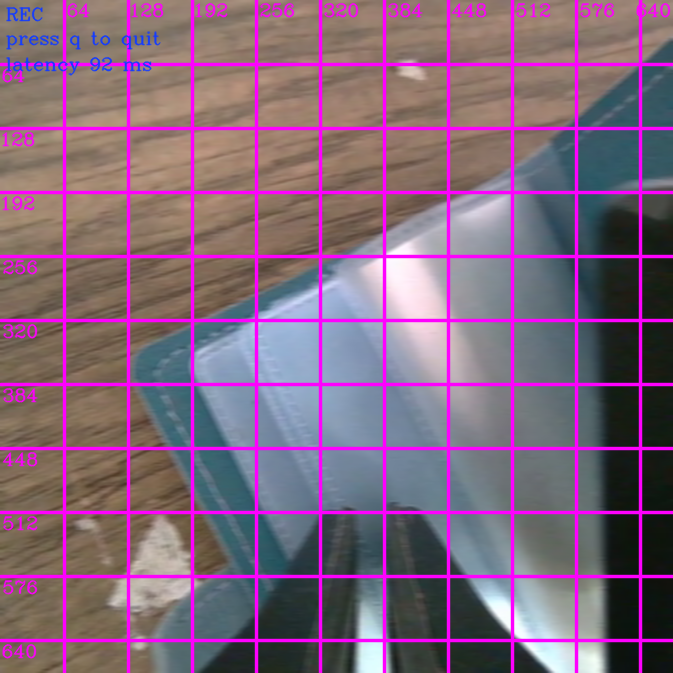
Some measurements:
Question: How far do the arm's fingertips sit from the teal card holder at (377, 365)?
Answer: 31 mm

